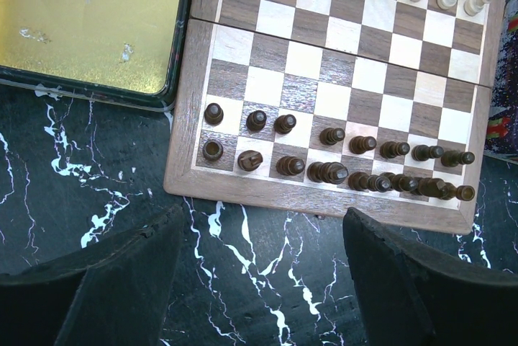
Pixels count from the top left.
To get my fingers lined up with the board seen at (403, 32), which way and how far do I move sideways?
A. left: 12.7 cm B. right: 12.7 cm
B.
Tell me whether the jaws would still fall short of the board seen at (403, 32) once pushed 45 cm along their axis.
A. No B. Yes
A.
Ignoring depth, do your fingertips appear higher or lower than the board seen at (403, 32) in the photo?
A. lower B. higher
A.
